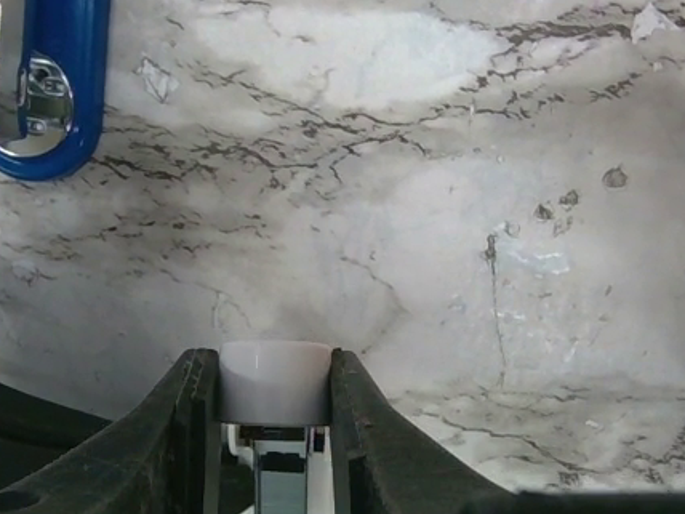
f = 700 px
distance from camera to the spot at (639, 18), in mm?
171
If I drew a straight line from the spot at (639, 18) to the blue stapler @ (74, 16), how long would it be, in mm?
138
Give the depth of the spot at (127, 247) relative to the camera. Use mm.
194
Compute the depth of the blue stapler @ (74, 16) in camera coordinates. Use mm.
172
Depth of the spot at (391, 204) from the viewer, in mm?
186
